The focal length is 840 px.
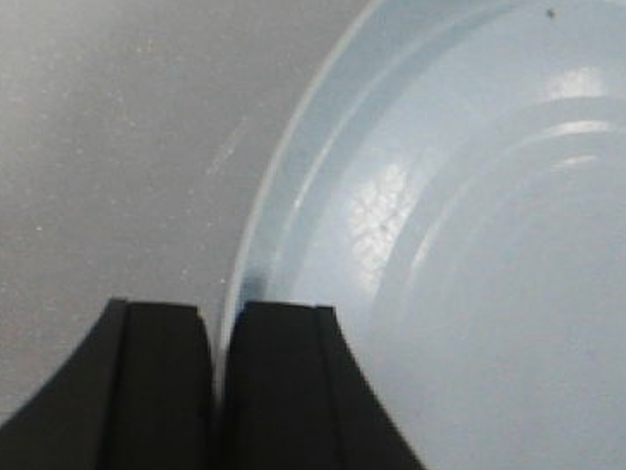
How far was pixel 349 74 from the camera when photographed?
148 mm

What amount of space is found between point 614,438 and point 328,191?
0.074 meters

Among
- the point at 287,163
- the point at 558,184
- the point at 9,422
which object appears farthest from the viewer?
the point at 558,184

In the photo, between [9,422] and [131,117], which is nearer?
[9,422]

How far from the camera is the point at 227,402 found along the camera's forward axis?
0.103m

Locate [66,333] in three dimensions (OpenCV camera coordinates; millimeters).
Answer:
(-50, 20, 168)

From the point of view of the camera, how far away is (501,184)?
0.528 ft

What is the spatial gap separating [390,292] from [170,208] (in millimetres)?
50

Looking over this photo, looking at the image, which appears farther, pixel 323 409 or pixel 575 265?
pixel 575 265

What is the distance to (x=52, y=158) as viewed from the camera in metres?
0.168

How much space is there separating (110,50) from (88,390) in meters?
0.100

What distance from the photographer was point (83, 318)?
0.555ft

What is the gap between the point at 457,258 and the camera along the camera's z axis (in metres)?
0.158

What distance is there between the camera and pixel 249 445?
86mm

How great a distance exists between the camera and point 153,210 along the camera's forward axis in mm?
172

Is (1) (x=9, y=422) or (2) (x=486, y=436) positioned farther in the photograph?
(2) (x=486, y=436)

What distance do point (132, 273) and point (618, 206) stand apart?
0.316 feet

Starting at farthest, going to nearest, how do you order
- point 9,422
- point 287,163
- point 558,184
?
point 558,184, point 287,163, point 9,422

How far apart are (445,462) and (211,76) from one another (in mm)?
88

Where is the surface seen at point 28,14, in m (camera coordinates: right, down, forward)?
(-0.059, -0.046, 0.168)

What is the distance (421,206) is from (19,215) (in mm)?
80

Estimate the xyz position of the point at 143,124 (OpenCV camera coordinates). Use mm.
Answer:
(-35, -23, 172)

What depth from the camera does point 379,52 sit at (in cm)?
15.1
